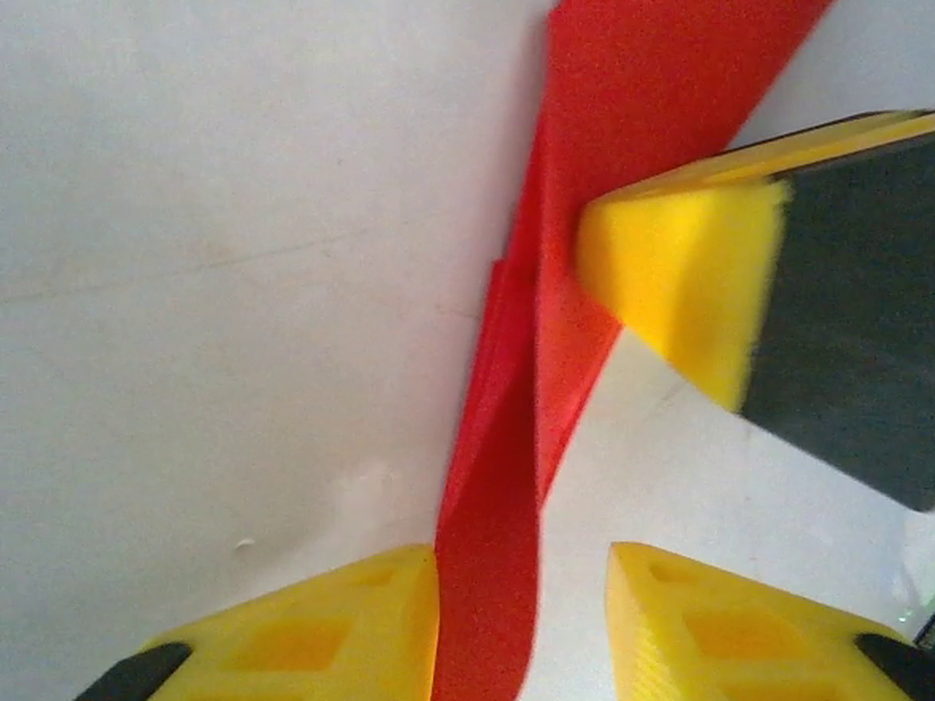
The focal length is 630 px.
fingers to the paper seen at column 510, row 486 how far 3.1 centimeters away.
